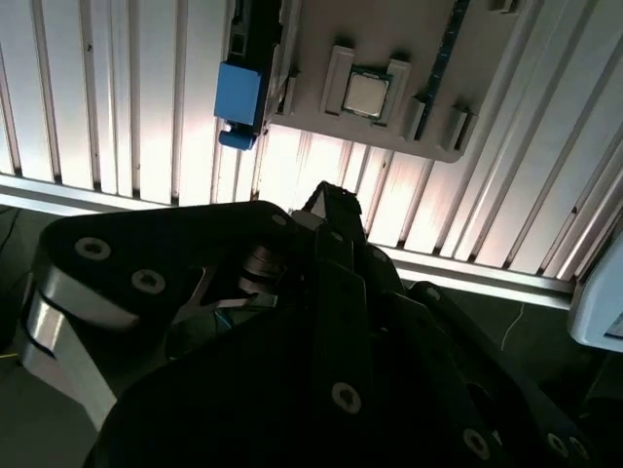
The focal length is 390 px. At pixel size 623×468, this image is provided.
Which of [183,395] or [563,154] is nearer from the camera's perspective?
[183,395]

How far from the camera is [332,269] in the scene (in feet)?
0.323

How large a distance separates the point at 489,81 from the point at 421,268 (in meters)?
0.198

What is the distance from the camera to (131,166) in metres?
0.383

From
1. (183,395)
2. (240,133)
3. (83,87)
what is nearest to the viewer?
(183,395)

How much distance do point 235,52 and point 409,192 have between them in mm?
245

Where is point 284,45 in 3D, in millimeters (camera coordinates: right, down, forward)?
(-14, -104, 214)

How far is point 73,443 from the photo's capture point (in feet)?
4.836

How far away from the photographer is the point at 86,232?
0.252 feet

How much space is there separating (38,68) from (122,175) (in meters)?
0.113

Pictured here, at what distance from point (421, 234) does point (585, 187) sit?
0.535 feet

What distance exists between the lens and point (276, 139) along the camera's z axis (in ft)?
1.191

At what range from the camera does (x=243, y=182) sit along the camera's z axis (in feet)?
1.265

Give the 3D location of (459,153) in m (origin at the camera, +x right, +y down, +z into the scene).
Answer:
(0.129, -0.068, 0.332)

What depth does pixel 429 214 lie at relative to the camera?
394 millimetres

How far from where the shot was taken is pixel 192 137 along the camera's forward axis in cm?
36.5

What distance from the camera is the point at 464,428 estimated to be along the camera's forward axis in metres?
0.069

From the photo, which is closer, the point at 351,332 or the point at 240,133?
the point at 351,332

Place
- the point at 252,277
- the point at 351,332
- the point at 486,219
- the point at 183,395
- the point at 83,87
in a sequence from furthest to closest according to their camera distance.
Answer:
1. the point at 486,219
2. the point at 83,87
3. the point at 252,277
4. the point at 351,332
5. the point at 183,395

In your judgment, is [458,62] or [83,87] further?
[83,87]

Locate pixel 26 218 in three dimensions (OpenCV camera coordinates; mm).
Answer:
(-1020, -48, 1377)

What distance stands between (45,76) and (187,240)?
1.187 feet
